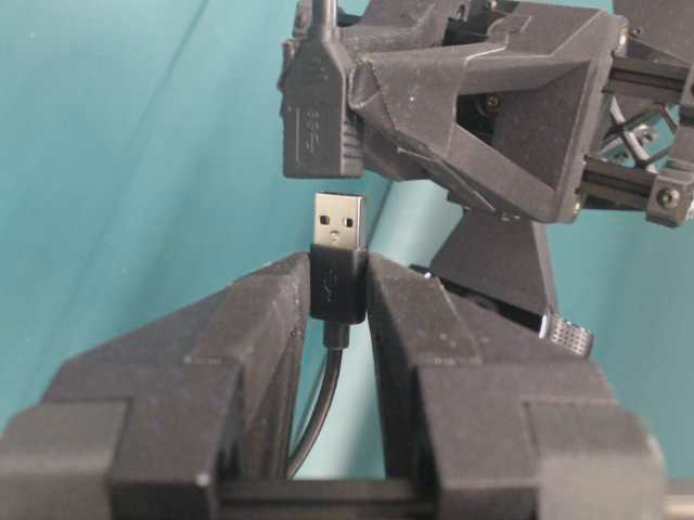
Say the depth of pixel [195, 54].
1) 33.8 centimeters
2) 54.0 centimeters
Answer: 1)
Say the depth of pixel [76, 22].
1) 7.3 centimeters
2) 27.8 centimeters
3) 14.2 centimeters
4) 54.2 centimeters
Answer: 2)
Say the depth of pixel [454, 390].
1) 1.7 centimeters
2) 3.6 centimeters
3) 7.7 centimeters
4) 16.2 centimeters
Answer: 3)
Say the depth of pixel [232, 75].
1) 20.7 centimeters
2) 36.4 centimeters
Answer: 2)
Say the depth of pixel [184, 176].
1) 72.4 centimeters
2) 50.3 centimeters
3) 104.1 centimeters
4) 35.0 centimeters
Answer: 4)
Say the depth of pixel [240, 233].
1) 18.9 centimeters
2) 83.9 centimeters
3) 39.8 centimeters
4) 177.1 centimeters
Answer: 3)
